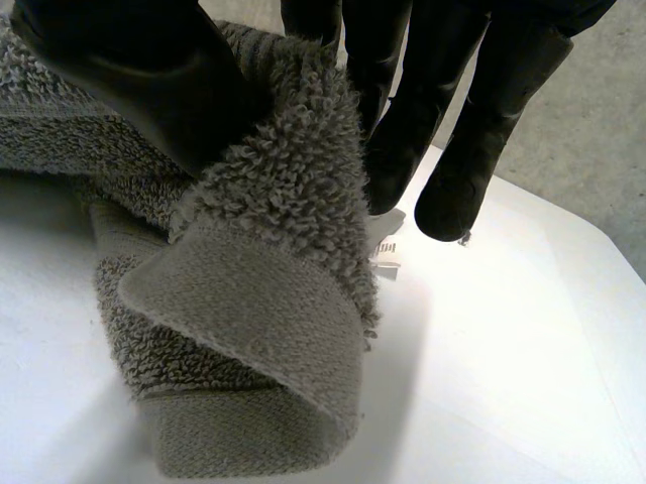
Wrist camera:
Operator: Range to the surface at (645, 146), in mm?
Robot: 557 mm.
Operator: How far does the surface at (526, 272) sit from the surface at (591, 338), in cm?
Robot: 7.8 cm.
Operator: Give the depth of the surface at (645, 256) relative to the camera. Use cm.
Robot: 61.0 cm.
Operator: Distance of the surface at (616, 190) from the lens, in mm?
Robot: 590 mm.
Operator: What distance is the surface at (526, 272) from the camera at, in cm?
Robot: 36.5 cm.
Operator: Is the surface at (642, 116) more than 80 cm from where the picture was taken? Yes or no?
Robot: No.
